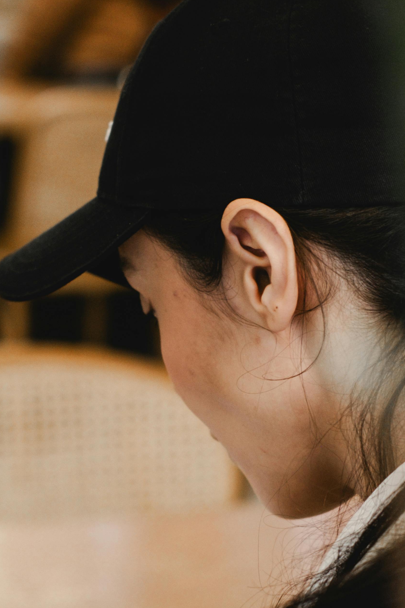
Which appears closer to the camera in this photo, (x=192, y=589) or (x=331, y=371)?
(x=331, y=371)

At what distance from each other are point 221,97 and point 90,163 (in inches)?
111

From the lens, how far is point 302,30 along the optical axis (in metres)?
0.68

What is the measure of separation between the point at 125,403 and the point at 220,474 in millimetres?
164

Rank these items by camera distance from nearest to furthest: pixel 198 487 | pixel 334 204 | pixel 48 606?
pixel 334 204, pixel 48 606, pixel 198 487

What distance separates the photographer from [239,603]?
4.01 ft

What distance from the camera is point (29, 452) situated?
5.53 ft

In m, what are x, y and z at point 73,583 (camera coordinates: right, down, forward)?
(-0.13, 0.27, 1.25)

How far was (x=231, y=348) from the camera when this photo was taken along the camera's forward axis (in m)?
0.73

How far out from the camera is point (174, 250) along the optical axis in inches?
29.0

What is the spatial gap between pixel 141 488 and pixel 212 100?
110 centimetres

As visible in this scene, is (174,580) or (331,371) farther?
(174,580)

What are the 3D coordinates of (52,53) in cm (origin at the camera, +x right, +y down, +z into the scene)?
(-52, -85, 456)

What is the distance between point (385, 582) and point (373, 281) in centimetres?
21

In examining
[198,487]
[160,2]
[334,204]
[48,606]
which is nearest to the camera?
[334,204]

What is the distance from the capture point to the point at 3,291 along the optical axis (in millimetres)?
885

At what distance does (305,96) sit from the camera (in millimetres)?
677

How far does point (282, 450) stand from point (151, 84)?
0.72 feet

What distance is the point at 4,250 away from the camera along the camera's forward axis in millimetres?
3754

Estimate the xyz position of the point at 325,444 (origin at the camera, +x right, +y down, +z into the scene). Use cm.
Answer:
(7, 8, 74)

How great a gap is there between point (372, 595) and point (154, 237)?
0.92 ft

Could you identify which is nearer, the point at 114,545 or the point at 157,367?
the point at 114,545

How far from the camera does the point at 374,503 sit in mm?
648
